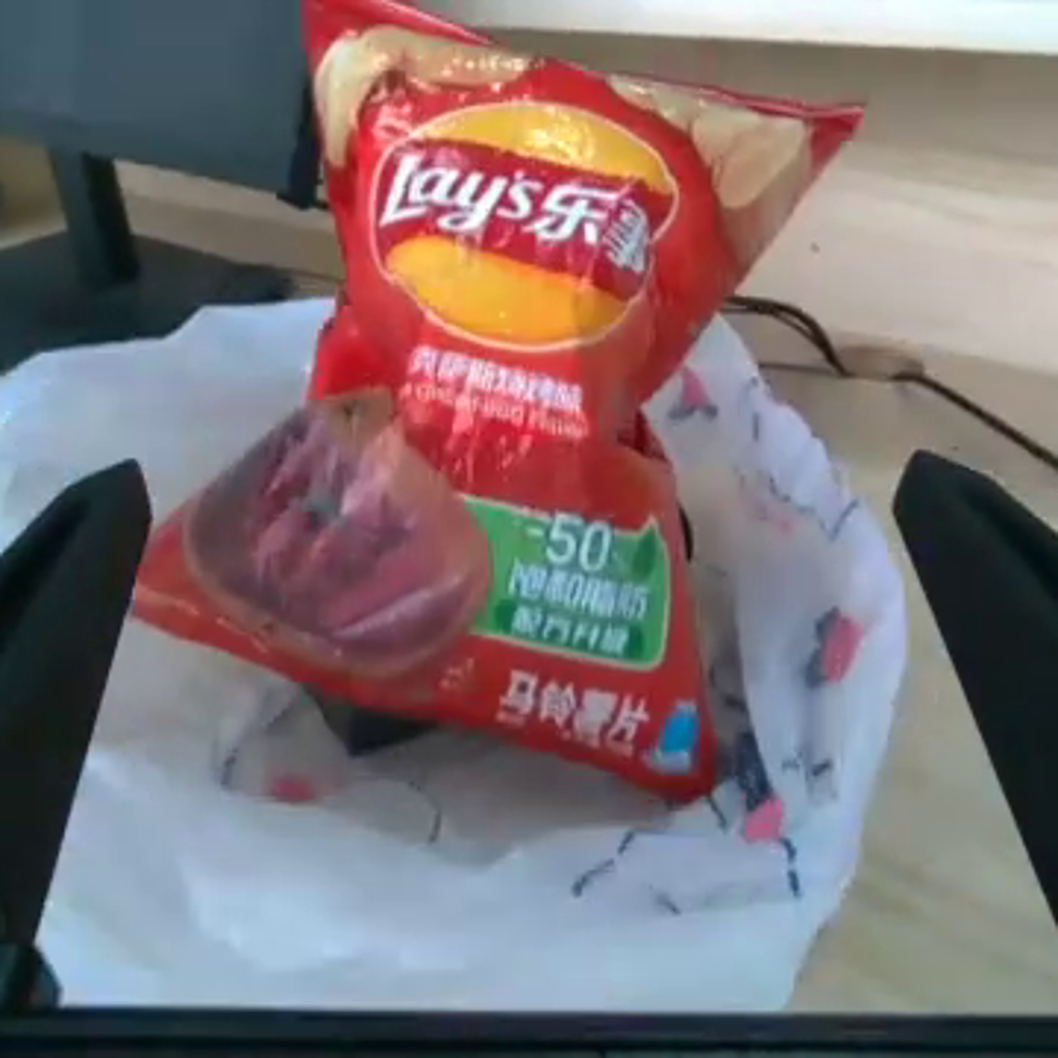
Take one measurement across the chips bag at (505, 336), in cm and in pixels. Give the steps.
Real span: about 15.9 cm
Edge pixels: (418, 714), (567, 67)
Span in pixels = sqrt((567 - 418)^2 + (714 - 67)^2) = 664 px
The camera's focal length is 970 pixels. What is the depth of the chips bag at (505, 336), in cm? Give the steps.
Depth = focal length * real span / span in pixels = 970 * 15.9 / 664 = 23.2 cm
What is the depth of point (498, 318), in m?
0.215
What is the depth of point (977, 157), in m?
0.473
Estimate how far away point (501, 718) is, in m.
0.227
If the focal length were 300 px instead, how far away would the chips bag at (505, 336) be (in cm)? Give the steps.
Depth = focal length * real span / span in pixels = 300 * 15.9 / 664 = 7.2 cm
